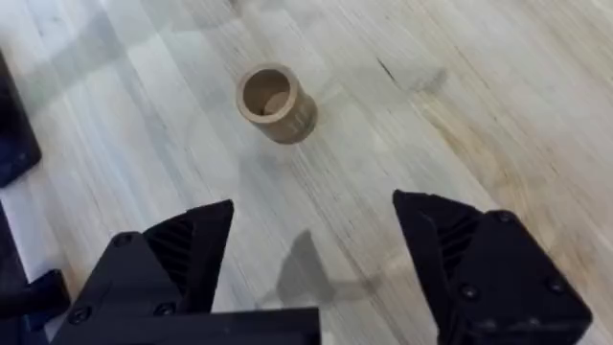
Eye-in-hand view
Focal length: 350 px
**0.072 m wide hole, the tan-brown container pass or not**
Yes

